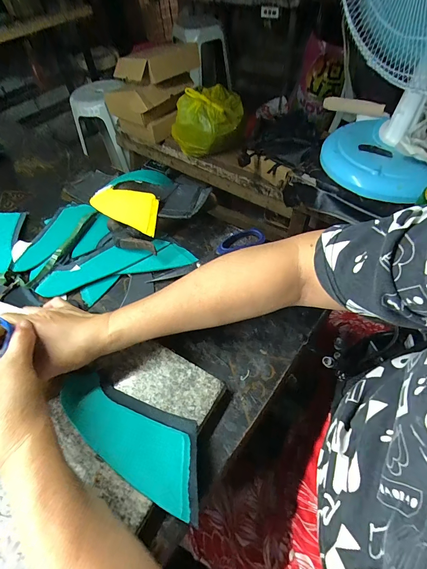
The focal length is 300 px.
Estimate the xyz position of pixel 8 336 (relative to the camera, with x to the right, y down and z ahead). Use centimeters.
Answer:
(-19.3, 4.8, 27.7)

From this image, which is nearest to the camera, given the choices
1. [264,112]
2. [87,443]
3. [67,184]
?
[87,443]

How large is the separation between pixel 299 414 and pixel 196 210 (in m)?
0.370

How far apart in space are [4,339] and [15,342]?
1.6 cm

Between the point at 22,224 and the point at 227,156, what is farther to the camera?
the point at 227,156

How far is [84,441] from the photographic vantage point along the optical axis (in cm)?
30.0

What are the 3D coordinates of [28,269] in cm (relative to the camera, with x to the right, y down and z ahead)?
(-29.3, -2.4, 46.8)

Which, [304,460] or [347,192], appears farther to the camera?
[347,192]

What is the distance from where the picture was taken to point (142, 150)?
1346 millimetres

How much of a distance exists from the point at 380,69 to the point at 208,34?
192.8 cm

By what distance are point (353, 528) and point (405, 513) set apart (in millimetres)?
53

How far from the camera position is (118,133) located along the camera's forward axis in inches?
54.04

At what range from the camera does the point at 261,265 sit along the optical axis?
29.9 centimetres

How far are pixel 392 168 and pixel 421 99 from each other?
0.404 ft

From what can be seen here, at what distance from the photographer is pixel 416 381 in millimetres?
227

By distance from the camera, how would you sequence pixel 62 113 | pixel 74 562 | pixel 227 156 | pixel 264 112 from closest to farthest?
pixel 74 562 → pixel 227 156 → pixel 264 112 → pixel 62 113

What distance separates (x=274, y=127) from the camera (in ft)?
2.890

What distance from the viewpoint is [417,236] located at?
218 mm

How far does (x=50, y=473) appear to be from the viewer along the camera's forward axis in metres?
0.224

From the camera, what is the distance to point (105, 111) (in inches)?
53.12

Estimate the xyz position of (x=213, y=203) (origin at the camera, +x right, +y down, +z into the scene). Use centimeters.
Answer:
(0.0, -14.2, 51.5)

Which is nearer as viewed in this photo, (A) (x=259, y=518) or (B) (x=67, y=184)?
(A) (x=259, y=518)

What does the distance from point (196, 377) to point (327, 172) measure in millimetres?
582
